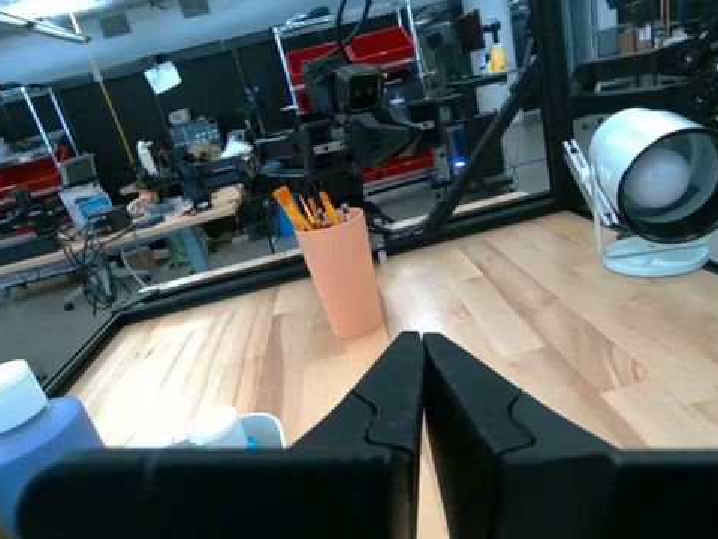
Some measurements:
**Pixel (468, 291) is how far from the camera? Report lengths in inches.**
22.6

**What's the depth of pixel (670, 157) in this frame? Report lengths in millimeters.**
431

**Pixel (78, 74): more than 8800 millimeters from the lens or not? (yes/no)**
no

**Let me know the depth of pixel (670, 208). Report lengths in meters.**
0.457

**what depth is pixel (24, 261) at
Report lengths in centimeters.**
202.9

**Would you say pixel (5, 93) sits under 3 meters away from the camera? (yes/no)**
no

